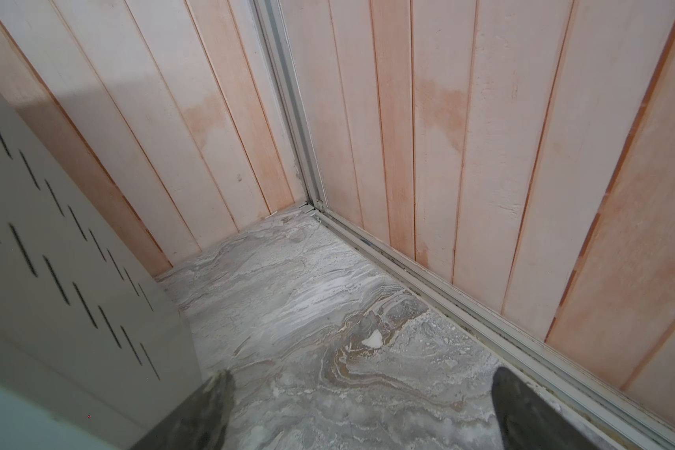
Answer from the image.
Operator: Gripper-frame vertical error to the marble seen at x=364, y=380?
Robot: You'd move 5.4 in down.
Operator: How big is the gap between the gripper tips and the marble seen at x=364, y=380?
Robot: The gap is 6.6 in.
